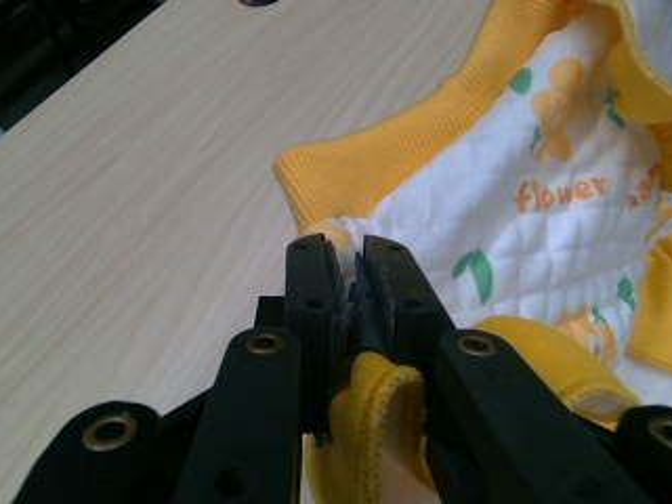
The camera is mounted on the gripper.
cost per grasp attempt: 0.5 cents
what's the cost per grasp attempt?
0.5 cents
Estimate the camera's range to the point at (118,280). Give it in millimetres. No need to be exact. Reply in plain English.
By my estimate, the point at (118,280) is 269mm from the camera.
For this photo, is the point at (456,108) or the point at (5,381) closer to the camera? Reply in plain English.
Looking at the point at (456,108) and the point at (5,381), what sits nearer the lens is the point at (456,108).
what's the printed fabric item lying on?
a light wood-grain table
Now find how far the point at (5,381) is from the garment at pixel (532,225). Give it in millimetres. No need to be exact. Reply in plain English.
The actual distance between the garment at pixel (532,225) and the point at (5,381) is close to 279mm.
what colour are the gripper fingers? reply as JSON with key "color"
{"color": "black"}
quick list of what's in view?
A black gripper, a white and yellow printed garment, and a light wood-grain tabletop.
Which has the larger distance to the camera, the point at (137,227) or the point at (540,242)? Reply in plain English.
Depth comparison of the point at (137,227) and the point at (540,242): the farther is the point at (137,227).
